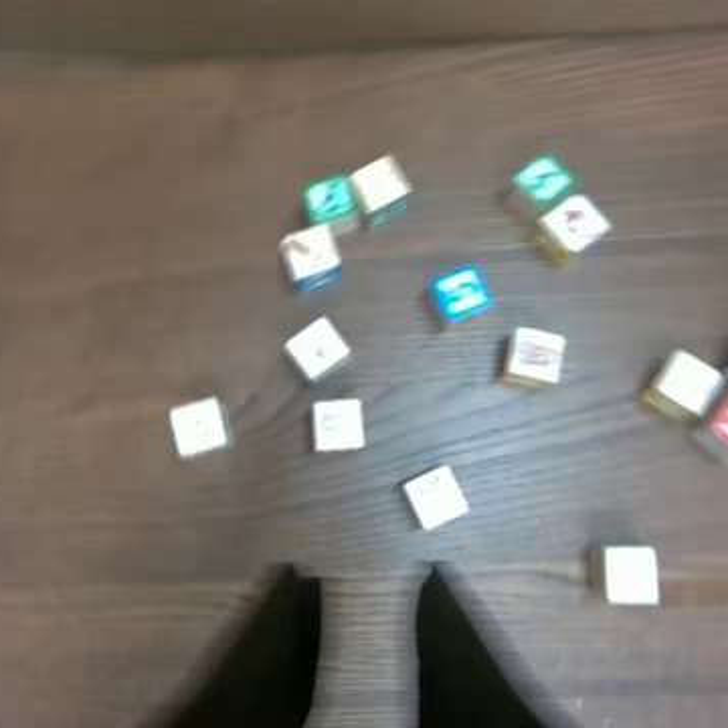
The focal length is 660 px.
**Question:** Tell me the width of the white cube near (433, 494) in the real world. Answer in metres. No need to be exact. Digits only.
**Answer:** 0.03

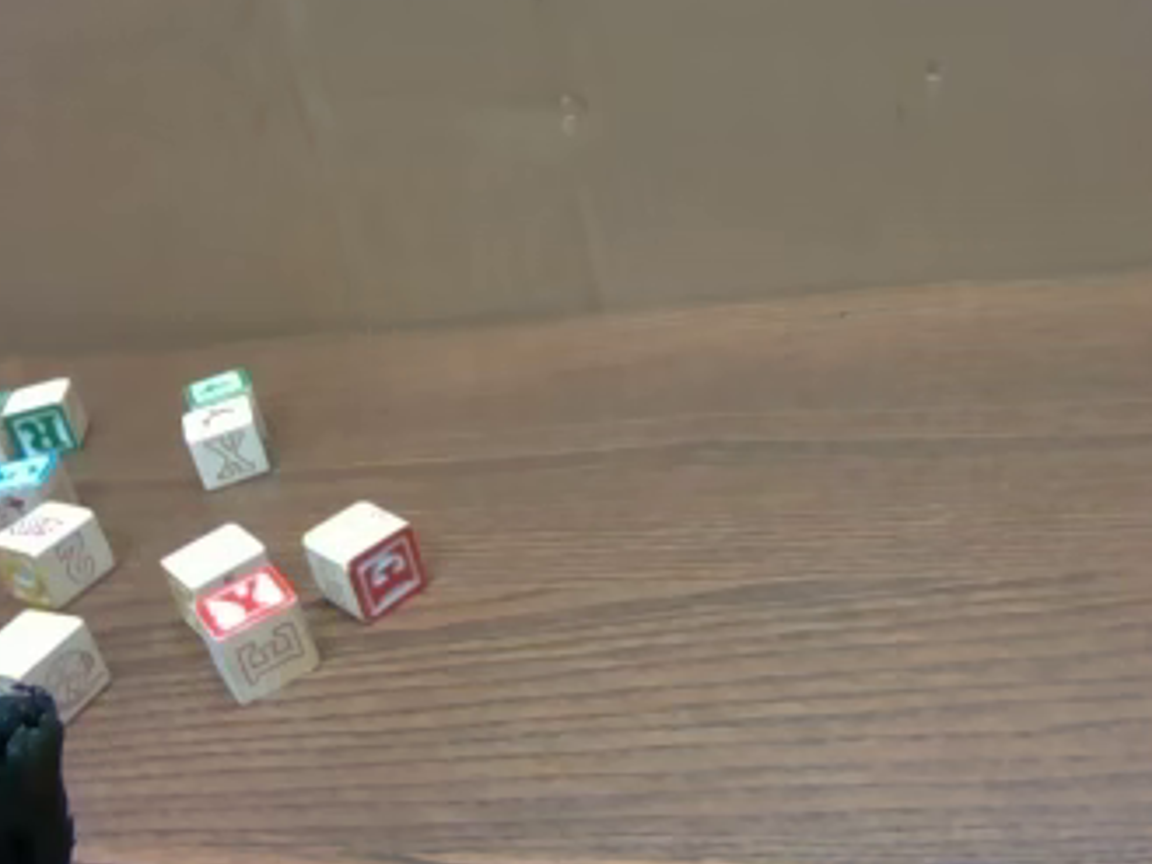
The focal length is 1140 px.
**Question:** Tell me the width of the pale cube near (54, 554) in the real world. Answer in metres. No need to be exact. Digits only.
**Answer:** 0.04

